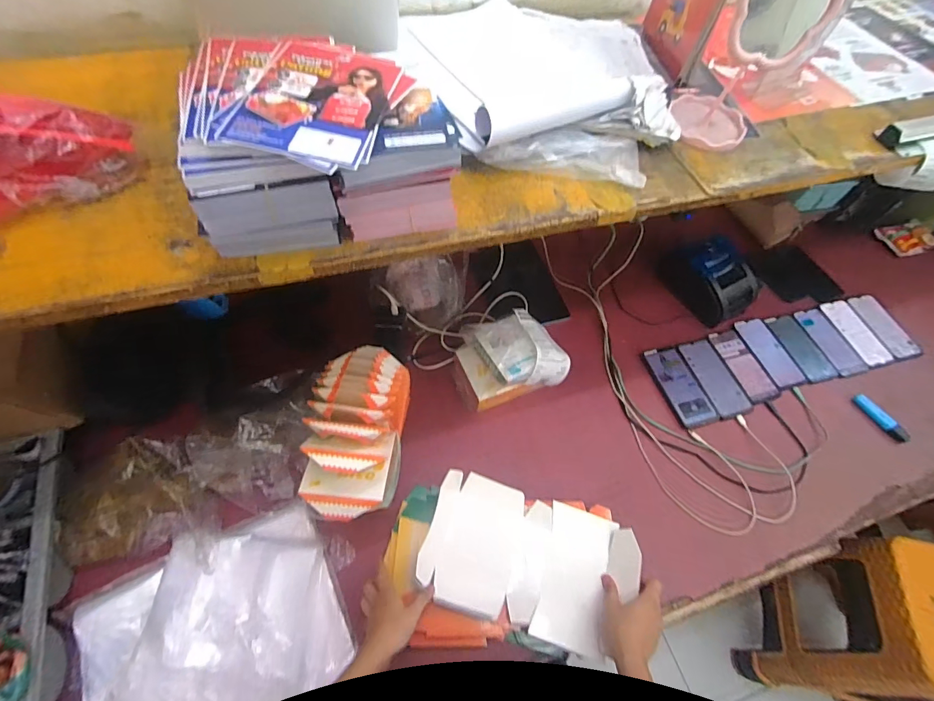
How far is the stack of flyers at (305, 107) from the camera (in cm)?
38.2
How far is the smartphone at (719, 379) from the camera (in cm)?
83.8
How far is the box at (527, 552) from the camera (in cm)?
62.2
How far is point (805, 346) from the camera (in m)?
0.89
